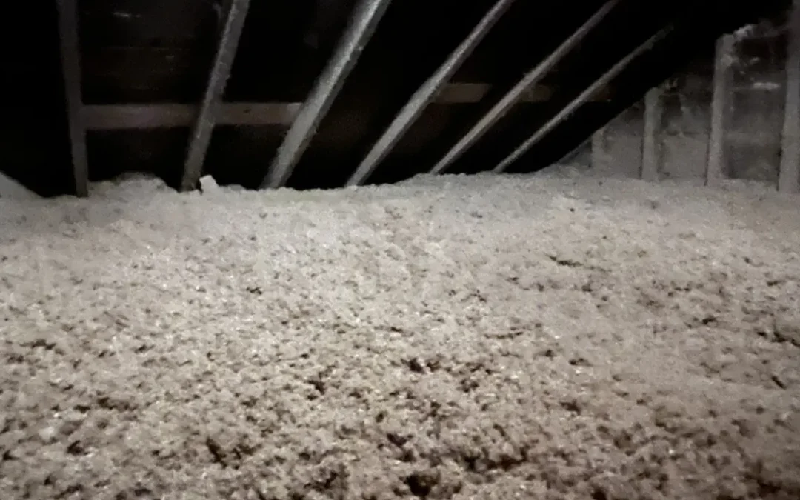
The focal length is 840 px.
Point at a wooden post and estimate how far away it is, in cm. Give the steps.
Position in the image: (720, 111)
Edges: (713, 185), (727, 34)
Size in the image = √((727 - 713)² + (185 - 34)²) = 152 px
True size ≈ 73.9 cm
Depth = focal length × true size / size in the image = 840 × 73.9 / 152 = 408.4 cm
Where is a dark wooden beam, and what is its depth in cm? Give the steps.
Position in the image: (581, 100)
Edges: (495, 172), (671, 27)
Size in the image = √((671 - 495)² + (172 - 27)²) = 228 px
True size ≈ 109.5 cm
Depth = focal length × true size / size in the image = 840 × 109.5 / 228 = 403.4 cm
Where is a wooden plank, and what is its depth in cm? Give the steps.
Position in the image: (255, 111)
Edges: (83, 119), (599, 95)
Size in the image = √((599 - 83)² + (119 - 95)²) = 517 px
True size ≈ 203.0 cm
Depth = focal length × true size / size in the image = 840 × 203.0 / 517 = 329.8 cm
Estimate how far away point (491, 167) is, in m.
4.58
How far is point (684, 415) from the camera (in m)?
2.24
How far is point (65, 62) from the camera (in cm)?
280.4
